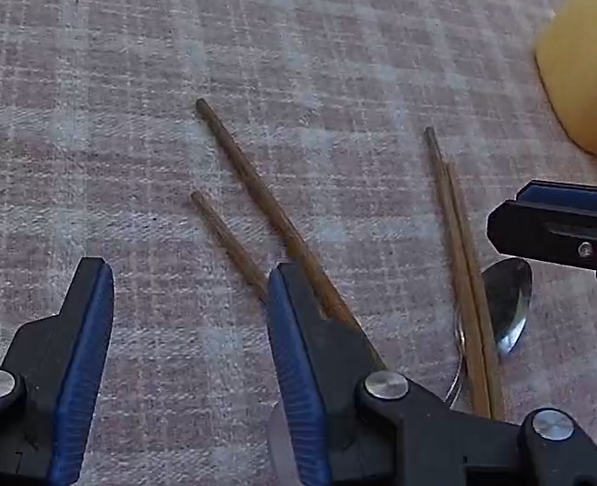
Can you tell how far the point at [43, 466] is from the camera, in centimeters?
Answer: The point at [43, 466] has a depth from the camera of 6.9 cm.
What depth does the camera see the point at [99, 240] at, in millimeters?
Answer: In camera coordinates, the point at [99, 240] has a depth of 177 mm.
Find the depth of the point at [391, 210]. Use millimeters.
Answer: The distance from the camera to the point at [391, 210] is 234 mm.
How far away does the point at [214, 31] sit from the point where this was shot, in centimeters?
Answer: The depth of the point at [214, 31] is 22.9 cm.
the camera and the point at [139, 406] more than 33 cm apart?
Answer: No
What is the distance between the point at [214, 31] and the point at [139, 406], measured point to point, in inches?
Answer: The distance of the point at [214, 31] from the point at [139, 406] is about 6.1 in.
